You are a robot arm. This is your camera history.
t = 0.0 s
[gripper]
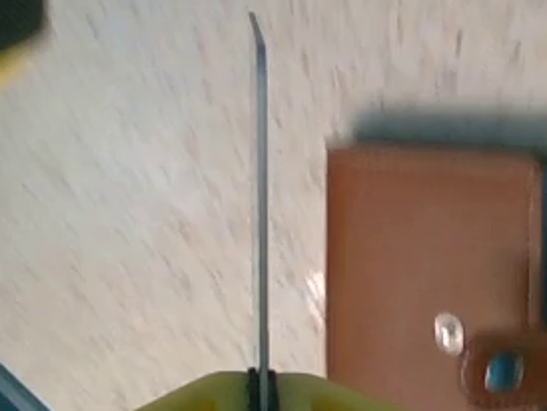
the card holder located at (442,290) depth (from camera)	23.0cm.
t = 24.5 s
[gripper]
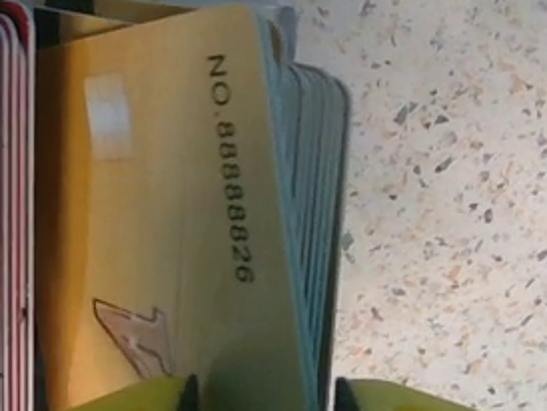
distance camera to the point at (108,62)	9.5cm.
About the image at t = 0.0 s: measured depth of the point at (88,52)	33.7cm.
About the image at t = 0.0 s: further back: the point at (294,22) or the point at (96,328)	The point at (96,328).
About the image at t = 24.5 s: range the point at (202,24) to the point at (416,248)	11.5cm.
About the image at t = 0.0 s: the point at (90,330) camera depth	36.5cm.
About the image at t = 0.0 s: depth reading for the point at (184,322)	32.5cm.
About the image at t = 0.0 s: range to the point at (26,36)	16.9cm.
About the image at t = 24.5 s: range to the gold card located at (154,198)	9.5cm.
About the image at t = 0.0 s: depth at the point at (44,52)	35.6cm.
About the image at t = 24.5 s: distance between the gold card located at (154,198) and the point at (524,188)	11.8cm.
